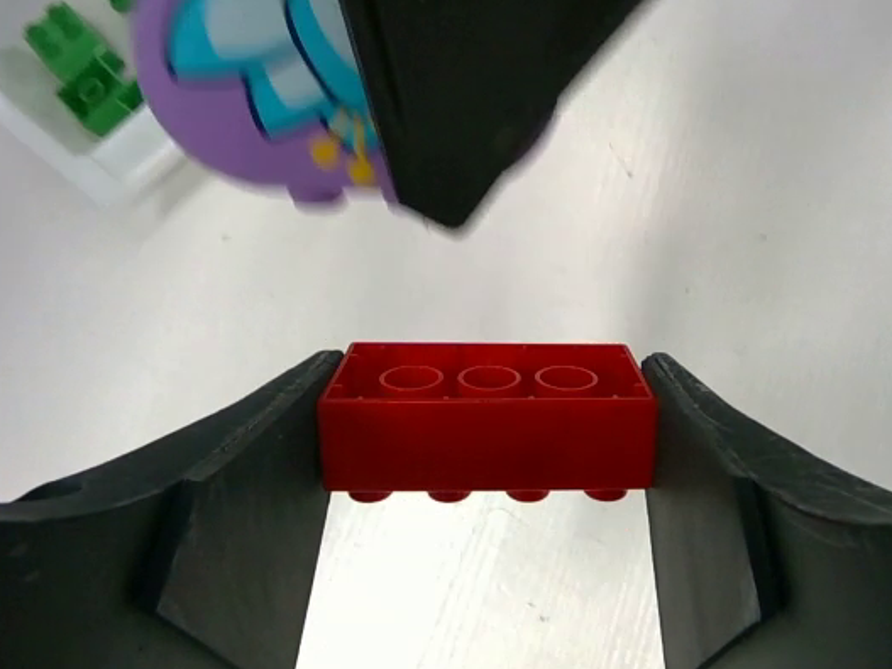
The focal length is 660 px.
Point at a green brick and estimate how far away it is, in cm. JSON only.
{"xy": [63, 39], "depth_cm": 36.6}
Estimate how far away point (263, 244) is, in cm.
34.2
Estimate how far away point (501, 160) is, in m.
0.094
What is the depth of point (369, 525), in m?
0.300
